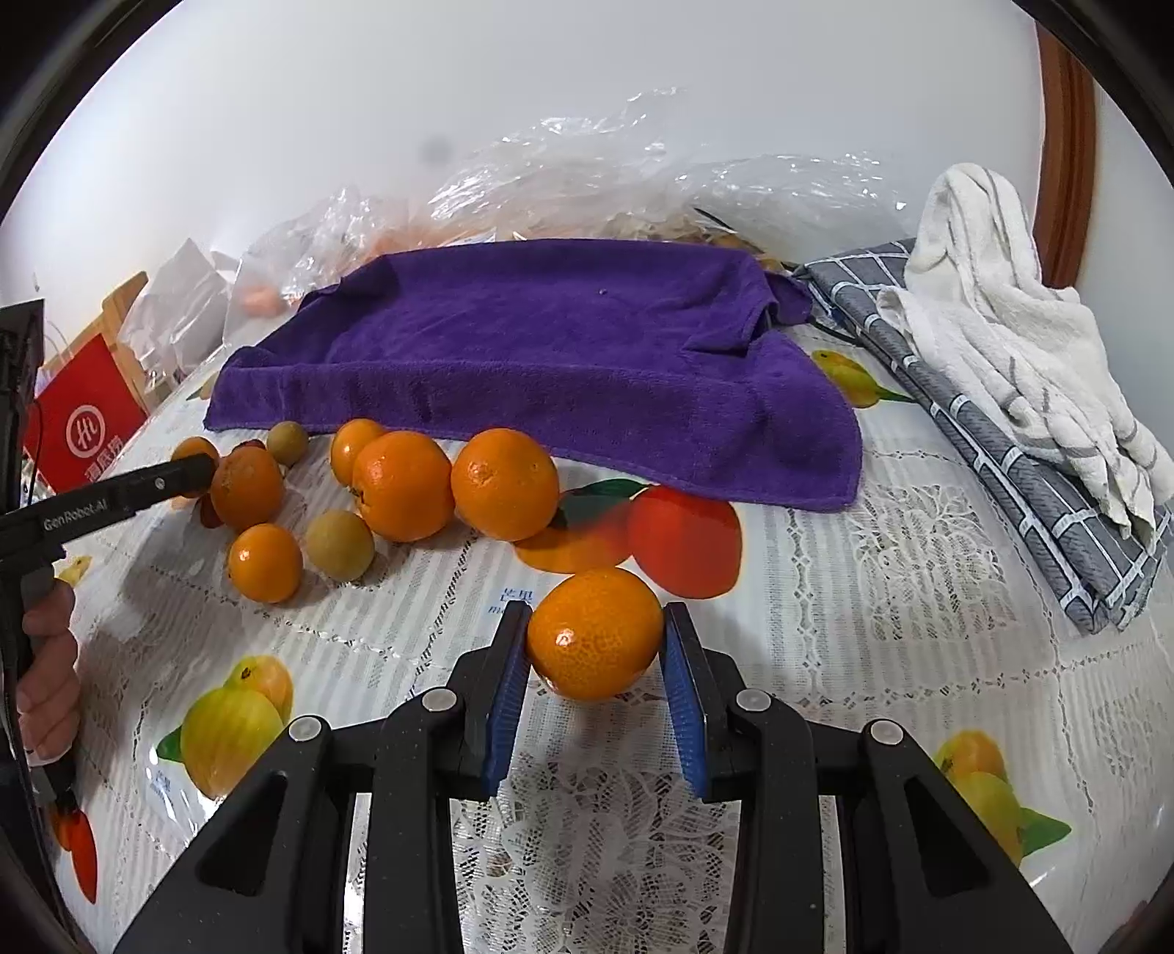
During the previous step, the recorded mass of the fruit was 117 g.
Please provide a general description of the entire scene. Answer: A black gripper holds an orange citrus fruit above a table covered with a white, lace-patterned cloth printed with fruit. Further round fruits, orange and yellowish brown, lie to the left in front of a purple towel, with clear plastic bags behind it. A folded grey checked cloth and a white towel rest on the right, while a hand and part of another black device are visible on the left.
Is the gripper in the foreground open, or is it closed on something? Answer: Closed on an orange fruit
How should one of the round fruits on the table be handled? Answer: It should be gripped gently but securely around its sides, so that it is neither bruised nor allowed to roll away.
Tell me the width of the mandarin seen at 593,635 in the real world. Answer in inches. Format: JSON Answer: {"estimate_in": 1.3}
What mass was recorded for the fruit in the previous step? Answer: 117 g
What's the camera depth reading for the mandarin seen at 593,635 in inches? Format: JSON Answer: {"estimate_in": 3.8}
